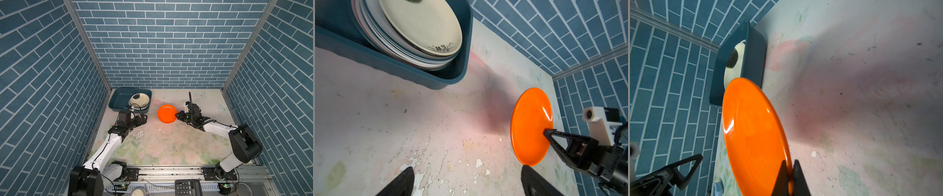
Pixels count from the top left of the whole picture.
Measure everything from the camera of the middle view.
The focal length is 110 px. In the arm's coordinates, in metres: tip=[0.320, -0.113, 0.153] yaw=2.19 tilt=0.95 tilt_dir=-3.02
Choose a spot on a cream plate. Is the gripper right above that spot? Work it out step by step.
Cream plate: at (423, 25)
Going straight down, the gripper lands at: (423, 158)
Offset right in the picture ≈ -0.041 m
Offset up in the picture ≈ 0.239 m
Picture right, in the arm's axes = (cos(yaw), sin(yaw)) = (cos(2.19), sin(2.19)) = (-0.580, 0.814)
Picture up, in the arm's axes = (-sin(yaw), cos(yaw)) = (-0.814, -0.580)
Move = offset right × picture right + offset up × picture up = -0.041 × (-0.580, 0.814) + 0.239 × (-0.814, -0.580) = (-0.171, -0.172) m
Target = tip + move = (0.320, -0.113) + (-0.171, -0.172) = (0.149, -0.285) m
Length of the move = √((-0.171)² + (-0.172)²) = 0.243 m
Lined up (within 0.02 m)? 0.243 ≥ 0.02, so no
